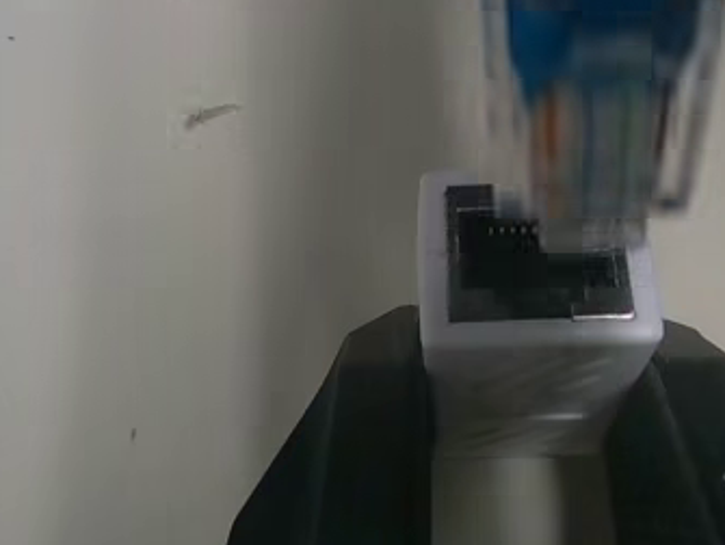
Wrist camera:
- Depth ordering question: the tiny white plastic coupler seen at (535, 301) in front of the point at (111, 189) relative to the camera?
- yes
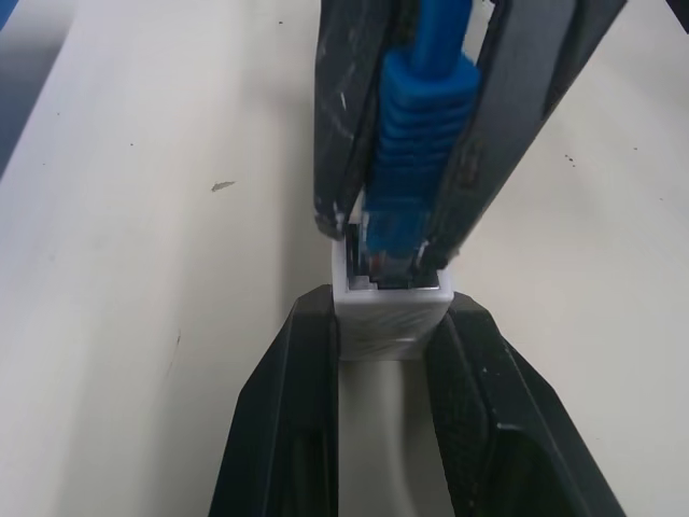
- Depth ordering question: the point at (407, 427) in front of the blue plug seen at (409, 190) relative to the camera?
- no
